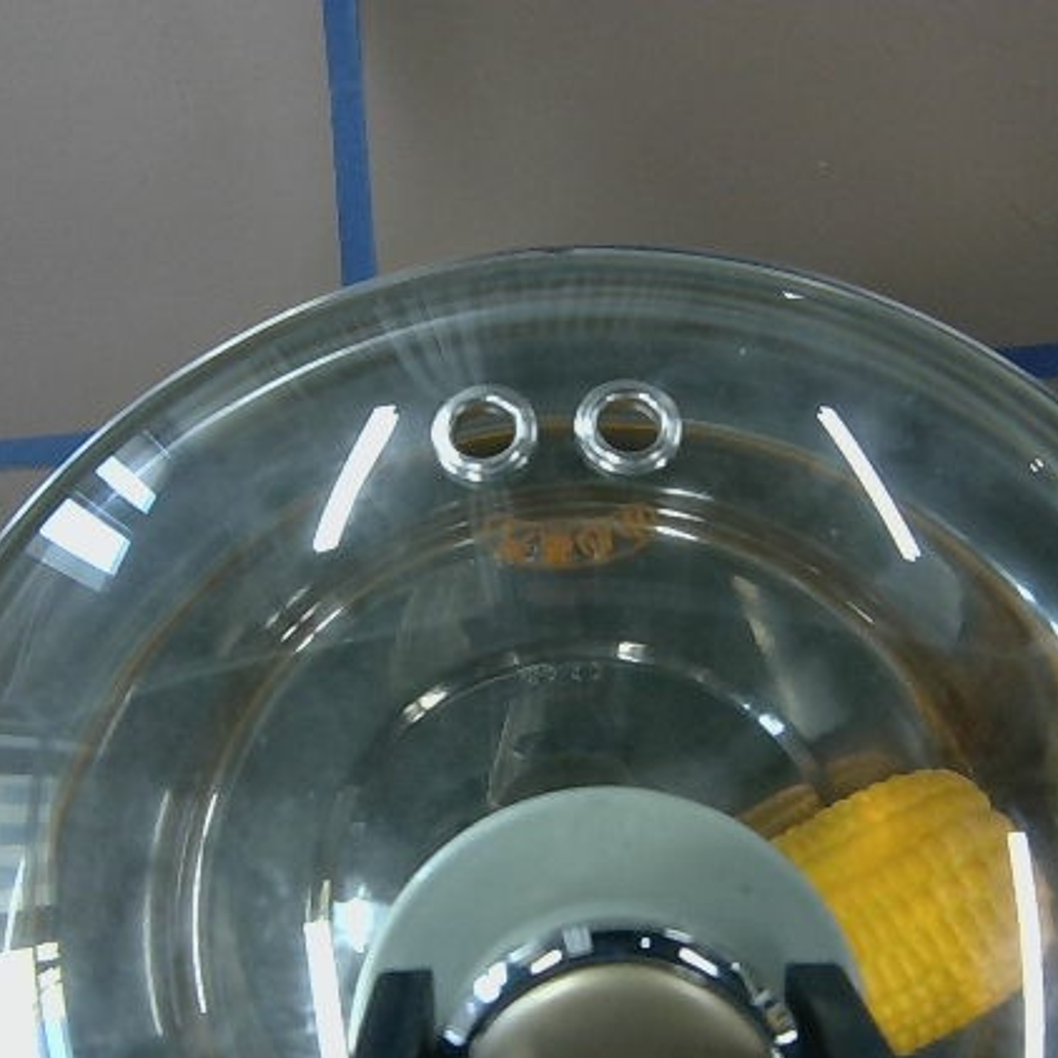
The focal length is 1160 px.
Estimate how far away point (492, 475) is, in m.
0.213
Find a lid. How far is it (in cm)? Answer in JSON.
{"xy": [650, 475], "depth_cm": 21.3}
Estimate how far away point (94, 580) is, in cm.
20.3
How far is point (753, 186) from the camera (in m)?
0.336
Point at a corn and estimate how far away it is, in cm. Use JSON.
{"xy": [906, 858], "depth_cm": 22.1}
